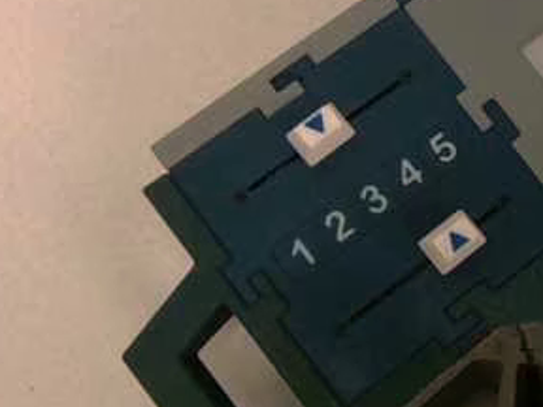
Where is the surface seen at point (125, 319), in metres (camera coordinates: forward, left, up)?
(0.373, 0.060, -0.050)

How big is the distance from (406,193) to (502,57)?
61 mm

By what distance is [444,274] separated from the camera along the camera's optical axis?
269 mm

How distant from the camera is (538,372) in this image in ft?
0.369

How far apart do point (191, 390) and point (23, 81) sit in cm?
18.2

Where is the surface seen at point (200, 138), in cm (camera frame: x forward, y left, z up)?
(29.2, 2.2, 2.2)

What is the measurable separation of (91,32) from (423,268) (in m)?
0.201

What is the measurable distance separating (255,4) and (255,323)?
17.0cm

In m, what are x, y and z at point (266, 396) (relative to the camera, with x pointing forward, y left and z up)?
(0.349, 0.001, -0.080)

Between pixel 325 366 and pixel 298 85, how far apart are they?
97mm

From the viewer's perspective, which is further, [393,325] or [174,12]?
[174,12]

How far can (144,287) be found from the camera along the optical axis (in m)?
0.374

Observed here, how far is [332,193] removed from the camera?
0.282m

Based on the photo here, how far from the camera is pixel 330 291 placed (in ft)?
0.910

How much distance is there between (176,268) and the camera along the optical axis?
37.4cm

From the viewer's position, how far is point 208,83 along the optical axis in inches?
15.16

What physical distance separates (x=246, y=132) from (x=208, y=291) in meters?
0.055

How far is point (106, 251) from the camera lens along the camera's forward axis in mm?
379

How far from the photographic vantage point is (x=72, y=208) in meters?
0.383

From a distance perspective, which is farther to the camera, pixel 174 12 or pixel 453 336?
pixel 174 12
